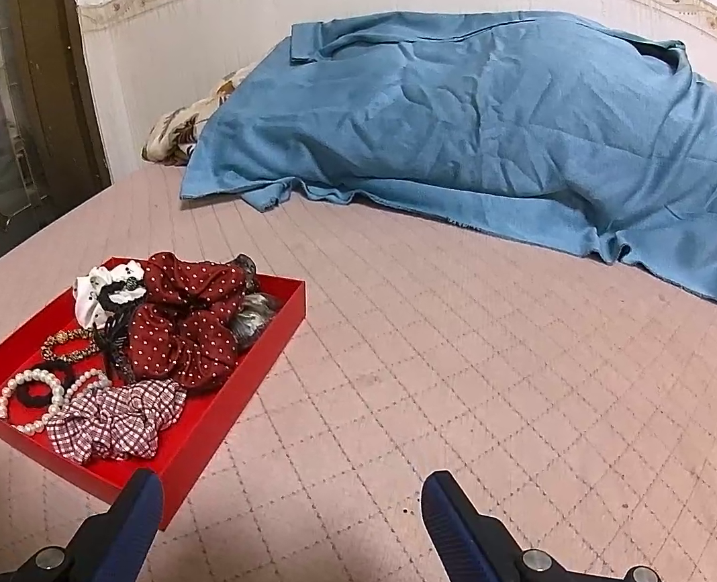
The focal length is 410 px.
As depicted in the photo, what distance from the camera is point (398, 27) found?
775 mm

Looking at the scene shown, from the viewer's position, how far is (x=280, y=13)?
2.785ft

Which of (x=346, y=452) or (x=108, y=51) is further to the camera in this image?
(x=108, y=51)

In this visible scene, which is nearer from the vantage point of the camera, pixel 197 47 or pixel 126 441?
pixel 126 441

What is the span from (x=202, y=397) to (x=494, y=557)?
0.248 metres

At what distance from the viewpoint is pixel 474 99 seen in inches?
21.98

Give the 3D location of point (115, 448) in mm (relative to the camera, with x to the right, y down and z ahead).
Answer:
(-143, 90, 199)

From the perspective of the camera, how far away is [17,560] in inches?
5.69

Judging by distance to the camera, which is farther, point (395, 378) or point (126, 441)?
point (395, 378)

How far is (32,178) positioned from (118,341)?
989 millimetres

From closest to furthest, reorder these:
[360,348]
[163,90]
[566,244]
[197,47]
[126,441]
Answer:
[126,441] → [360,348] → [566,244] → [197,47] → [163,90]

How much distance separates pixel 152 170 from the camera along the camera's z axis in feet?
2.689

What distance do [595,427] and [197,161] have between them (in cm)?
71.2

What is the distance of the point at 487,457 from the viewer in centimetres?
24.6

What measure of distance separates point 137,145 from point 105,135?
0.399 ft

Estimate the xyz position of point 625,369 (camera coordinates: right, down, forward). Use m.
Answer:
(0.257, 0.060, 0.328)

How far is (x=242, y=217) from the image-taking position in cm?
58.3

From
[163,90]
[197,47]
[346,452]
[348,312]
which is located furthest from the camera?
[163,90]

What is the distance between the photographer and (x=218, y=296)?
0.270 meters

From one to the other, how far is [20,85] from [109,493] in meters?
1.186

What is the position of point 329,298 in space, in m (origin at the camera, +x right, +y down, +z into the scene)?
(-0.028, 0.007, 0.403)

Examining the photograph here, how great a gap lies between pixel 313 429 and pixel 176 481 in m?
0.098

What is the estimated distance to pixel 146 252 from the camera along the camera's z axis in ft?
1.620
